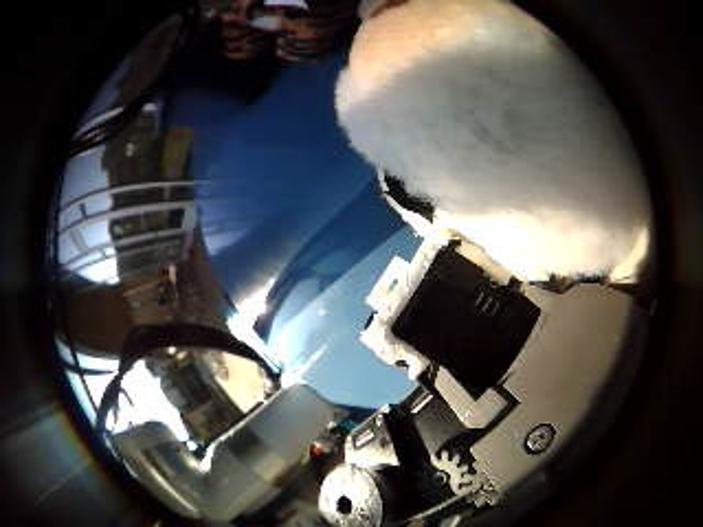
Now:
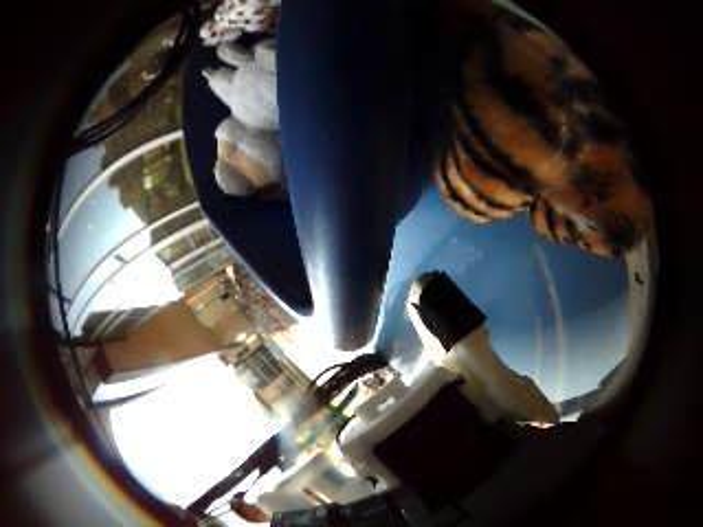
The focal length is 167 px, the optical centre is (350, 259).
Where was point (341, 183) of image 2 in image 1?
moved
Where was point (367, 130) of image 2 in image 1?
moved
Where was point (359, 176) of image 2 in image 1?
moved
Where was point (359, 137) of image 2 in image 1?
moved
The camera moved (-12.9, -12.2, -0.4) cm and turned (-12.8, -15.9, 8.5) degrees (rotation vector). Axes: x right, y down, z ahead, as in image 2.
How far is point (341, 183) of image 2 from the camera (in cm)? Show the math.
Match in image 1: it moved, so can't triangulate
Depth by eye: about 1.7 cm
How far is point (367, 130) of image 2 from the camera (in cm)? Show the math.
Match in image 1: it moved, so can't triangulate
Depth by eye: about 1.4 cm
